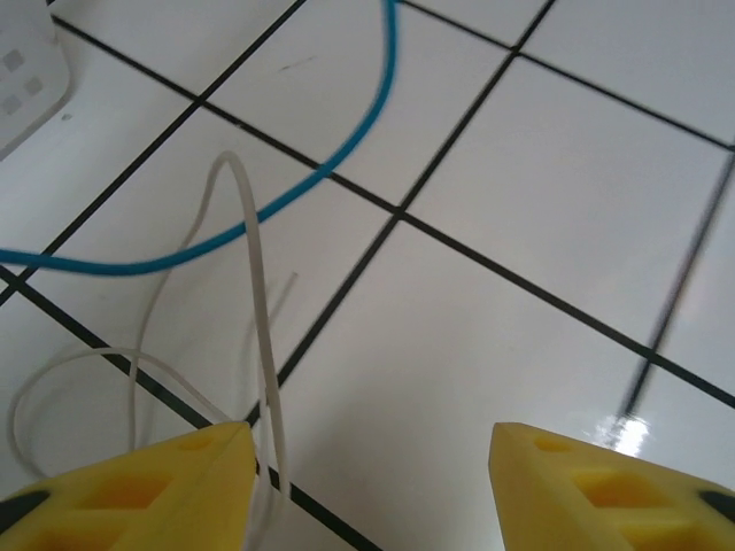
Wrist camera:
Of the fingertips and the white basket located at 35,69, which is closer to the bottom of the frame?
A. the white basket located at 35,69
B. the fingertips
B
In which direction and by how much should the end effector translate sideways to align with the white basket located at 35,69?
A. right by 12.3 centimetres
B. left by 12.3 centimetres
B
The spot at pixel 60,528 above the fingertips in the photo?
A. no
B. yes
A
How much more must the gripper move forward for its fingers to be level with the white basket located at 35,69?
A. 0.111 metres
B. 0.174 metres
A
